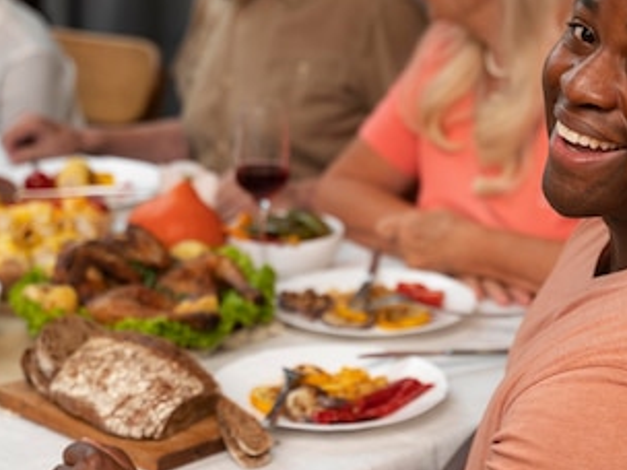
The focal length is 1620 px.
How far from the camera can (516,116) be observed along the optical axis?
2510 mm

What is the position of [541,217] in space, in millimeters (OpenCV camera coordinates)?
(354, -27, 2514)

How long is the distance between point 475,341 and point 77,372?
0.56m

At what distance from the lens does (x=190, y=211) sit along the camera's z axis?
7.57ft

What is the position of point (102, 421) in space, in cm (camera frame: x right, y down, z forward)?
(-22, 19, 170)

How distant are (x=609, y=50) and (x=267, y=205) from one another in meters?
1.09

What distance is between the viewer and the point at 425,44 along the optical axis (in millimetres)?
2786

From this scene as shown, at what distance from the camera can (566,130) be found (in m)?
1.36

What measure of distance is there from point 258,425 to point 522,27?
1.09 metres

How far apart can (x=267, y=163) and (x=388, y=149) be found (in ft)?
1.75

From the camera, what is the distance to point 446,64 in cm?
267

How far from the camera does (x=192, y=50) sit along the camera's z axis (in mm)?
3684

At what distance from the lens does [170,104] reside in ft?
17.2

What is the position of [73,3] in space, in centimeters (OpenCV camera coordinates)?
(-79, -77, 540)

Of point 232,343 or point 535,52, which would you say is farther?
point 535,52

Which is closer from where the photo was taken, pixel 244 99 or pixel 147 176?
pixel 147 176

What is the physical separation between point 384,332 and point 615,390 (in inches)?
32.3

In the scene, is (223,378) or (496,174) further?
(496,174)

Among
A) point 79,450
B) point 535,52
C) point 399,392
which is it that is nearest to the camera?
point 79,450

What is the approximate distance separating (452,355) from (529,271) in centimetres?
30

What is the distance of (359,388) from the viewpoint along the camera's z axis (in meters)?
1.82

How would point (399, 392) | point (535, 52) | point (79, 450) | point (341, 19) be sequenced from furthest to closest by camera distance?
point (341, 19) → point (535, 52) → point (399, 392) → point (79, 450)

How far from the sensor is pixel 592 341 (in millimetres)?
1294
